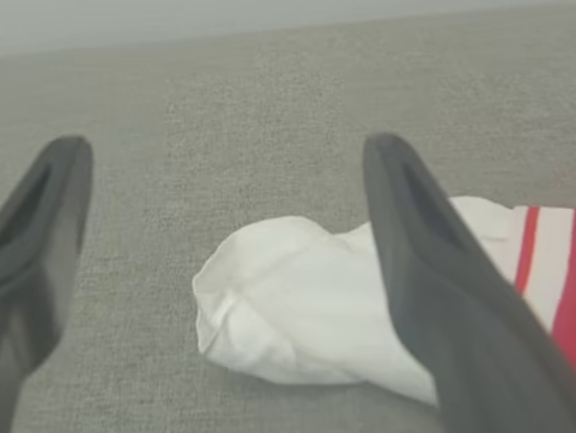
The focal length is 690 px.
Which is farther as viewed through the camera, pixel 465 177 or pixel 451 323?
pixel 465 177

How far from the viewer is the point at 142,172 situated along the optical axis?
0.322 meters

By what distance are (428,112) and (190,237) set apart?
0.443ft

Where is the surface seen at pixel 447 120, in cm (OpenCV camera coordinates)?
(7.5, -4.6, 33.1)

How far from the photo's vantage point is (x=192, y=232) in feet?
0.940

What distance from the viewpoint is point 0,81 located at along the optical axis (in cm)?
42.7

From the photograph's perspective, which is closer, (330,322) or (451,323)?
(451,323)

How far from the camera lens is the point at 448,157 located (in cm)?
30.6

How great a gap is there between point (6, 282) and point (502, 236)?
18.0 centimetres

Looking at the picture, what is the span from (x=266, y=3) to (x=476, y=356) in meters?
0.572

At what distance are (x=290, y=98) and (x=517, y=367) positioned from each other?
0.995 ft

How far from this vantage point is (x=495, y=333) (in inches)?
2.88

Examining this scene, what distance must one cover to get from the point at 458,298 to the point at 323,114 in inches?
10.84

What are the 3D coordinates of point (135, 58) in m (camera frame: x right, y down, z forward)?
(-0.099, -0.101, 0.432)

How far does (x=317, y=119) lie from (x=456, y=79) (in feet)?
0.265

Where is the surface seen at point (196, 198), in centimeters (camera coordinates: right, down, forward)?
(-4.0, -0.8, 30.2)

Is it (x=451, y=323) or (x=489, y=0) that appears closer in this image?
(x=451, y=323)

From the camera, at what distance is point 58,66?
1.426 ft

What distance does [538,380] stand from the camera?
68 mm

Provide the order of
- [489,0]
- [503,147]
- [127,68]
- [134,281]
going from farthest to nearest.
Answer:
1. [489,0]
2. [127,68]
3. [503,147]
4. [134,281]

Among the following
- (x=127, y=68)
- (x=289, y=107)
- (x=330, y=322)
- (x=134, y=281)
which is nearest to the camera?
(x=330, y=322)

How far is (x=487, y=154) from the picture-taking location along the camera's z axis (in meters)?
0.306

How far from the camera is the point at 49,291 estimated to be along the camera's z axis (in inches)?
3.30
